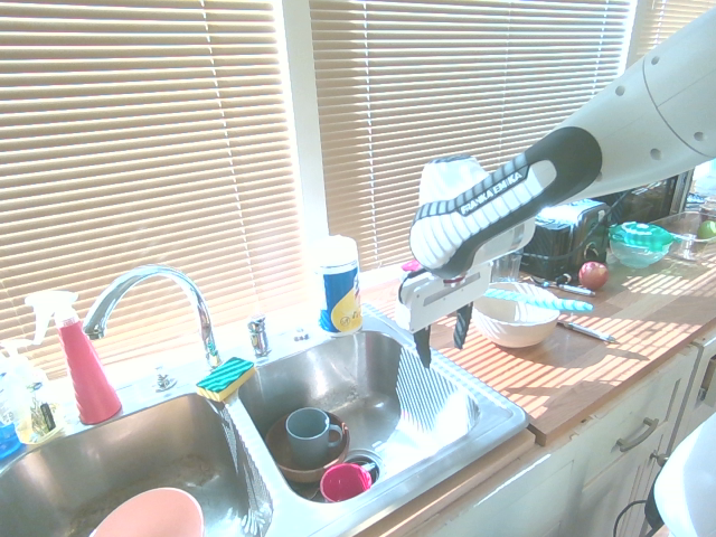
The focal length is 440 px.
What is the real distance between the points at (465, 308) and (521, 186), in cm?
36.7
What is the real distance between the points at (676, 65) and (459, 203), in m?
0.220
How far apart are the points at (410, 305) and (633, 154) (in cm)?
35.9
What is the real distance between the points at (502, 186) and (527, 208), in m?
0.034
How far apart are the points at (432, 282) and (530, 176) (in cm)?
27.8
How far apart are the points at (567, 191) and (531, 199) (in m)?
0.033
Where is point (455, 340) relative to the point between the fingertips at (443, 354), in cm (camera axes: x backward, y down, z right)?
-2.2, -2.0, 2.7
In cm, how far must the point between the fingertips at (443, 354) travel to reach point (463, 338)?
4.7
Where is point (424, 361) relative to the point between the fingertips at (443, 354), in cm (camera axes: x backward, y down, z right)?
3.1, 0.7, -3.9
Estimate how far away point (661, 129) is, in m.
0.360
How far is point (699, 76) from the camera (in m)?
0.333
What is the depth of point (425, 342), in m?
0.721
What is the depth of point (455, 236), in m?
0.507
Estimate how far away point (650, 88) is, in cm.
36.3
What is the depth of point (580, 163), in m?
0.391
